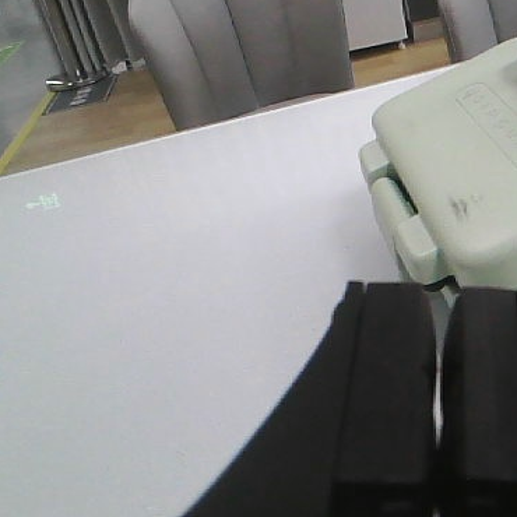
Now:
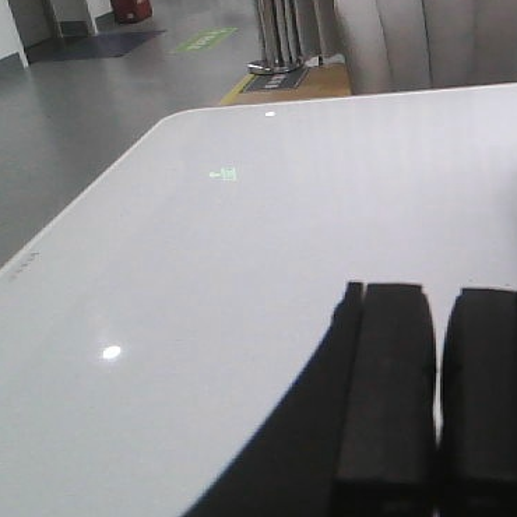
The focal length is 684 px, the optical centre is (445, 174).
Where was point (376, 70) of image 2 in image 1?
[189, 82]
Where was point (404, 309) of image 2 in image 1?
on the gripper
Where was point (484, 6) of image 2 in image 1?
[291, 0]
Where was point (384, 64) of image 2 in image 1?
[198, 74]
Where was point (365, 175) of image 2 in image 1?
[193, 229]
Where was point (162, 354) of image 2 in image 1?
[9, 483]
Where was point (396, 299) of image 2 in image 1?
on the gripper
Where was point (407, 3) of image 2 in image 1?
[210, 7]
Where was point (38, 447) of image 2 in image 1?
out of view
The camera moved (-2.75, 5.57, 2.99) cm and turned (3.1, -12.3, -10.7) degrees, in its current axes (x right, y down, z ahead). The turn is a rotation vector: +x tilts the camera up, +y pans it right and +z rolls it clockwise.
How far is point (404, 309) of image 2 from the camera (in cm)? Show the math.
In image 1: it moves with the camera, so can't triangulate
Depth by eye: about 10.5 cm
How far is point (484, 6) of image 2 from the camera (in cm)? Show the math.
In image 1: (291, 0)
Lens distortion: small
With the camera's turn undone = (291, 0) rotated by (-3.1, 12.3, 10.7) degrees = (471, 31)
Shift in y = 31 - 6 = 25 px
Pixels from centre = 31 - 174 = -143 px
Depth = (focal length * move down - pixels from centre * move ahead) / shift = (684 * 5.57 - (-143) * 2.99) / 25 = (3809.88 - (-427.57)) / 25 = 4237.45 / 25 = 169.5 cm
